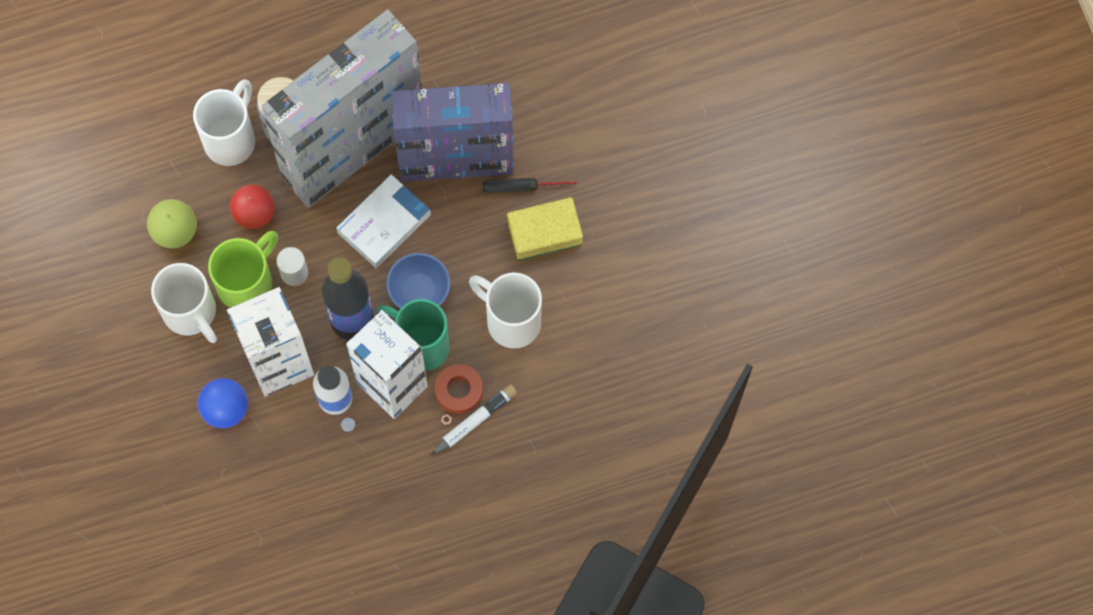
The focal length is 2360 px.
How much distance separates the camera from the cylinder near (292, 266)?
About 10.5 ft

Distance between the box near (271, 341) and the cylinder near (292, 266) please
About 0.7 ft

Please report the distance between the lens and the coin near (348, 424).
About 10.5 ft

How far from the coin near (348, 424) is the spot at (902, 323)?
About 2.5 ft

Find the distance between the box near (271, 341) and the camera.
About 9.9 ft

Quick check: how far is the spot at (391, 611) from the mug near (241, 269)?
About 1.7 ft

